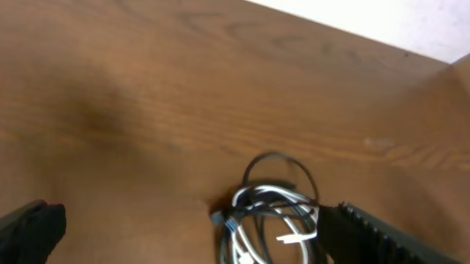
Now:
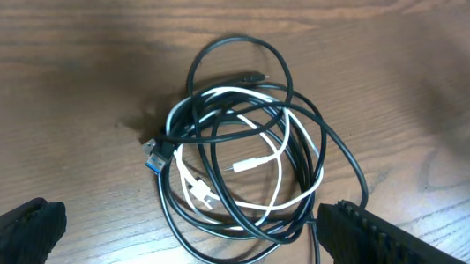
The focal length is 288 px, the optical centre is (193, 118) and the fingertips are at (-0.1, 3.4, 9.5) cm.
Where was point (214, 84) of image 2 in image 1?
[263, 183]
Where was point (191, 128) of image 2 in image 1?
[250, 208]
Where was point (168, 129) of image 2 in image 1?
[235, 205]
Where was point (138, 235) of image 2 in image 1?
out of view
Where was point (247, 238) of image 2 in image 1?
out of view
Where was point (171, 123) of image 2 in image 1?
[237, 202]
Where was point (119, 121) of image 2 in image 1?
[197, 196]
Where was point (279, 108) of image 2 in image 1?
[311, 207]
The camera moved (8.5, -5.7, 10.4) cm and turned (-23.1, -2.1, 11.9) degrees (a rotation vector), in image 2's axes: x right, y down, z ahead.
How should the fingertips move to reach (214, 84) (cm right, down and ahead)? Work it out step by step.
In image 1: (263, 183)
Lens distortion: small
With the camera's turn undone = (263, 183) rotated by (23.1, 2.1, -11.9) degrees = (274, 49)
Shift in x = 274 - 214 = 60 px
Pixels from centre = 274 - 193 = 81 px
Depth = (focal length * move right - pixels from centre * move ahead) / shift = (288 * 8.5 - 81 * 10.4) / 60 = (2448 - 842.4) / 60 = 1605.6 / 60 = 26.8 cm
Right of the camera = (x - centre x) * depth / focal length = (214 - 193) * 26.8 / 288 = 2.0 cm
Down from the camera = (y - centre y) * depth / focal length = (84 - 118) * 26.8 / 288 = -3.2 cm
From the fingertips = (right, down, depth) - fingertips = (2.0, -3.2, 26.8) - (-0.1, 3.4, 9.5) = (2.1, -6.6, 17.3) cm
Would the fingertips close on that exact spot? no
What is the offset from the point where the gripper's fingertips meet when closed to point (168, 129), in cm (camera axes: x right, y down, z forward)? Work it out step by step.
In image 1: (235, 205)
Lens distortion: small
With the camera's turn undone = (235, 205) rotated by (23.1, 2.1, -11.9) degrees = (249, 76)
Shift in x = 249 - 168 = 81 px
Pixels from centre = 249 - 193 = 56 px
Depth = (focal length * move right - pixels from centre * move ahead) / shift = (288 * 8.5 - 56 * 10.4) / 81 = (2448 - 582.4) / 81 = 1865.6 / 81 = 23.0 cm
Right of the camera = (x - centre x) * depth / focal length = (168 - 193) * 23.0 / 288 = -2.0 cm
Down from the camera = (y - centre y) * depth / focal length = (129 - 118) * 23.0 / 288 = 0.9 cm
From the fingertips = (right, down, depth) - fingertips = (-2.0, 0.9, 23.0) - (-0.1, 3.4, 9.5) = (-1.9, -2.5, 13.5) cm
Would the fingertips close on that exact spot? no
